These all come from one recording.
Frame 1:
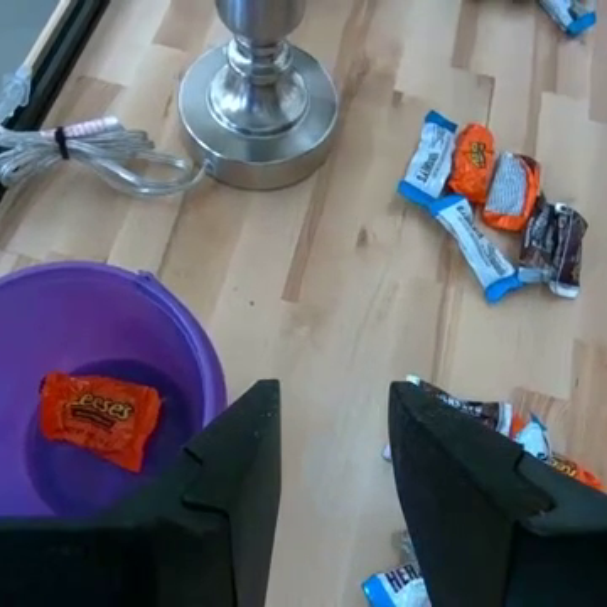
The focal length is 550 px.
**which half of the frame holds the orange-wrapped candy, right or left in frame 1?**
left

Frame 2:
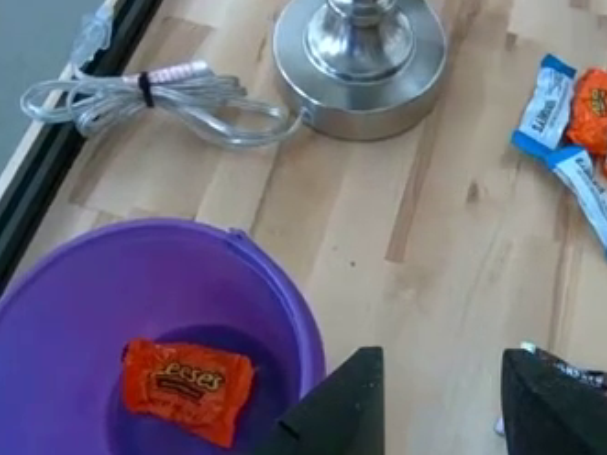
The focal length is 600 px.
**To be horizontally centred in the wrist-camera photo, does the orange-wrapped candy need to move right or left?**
right

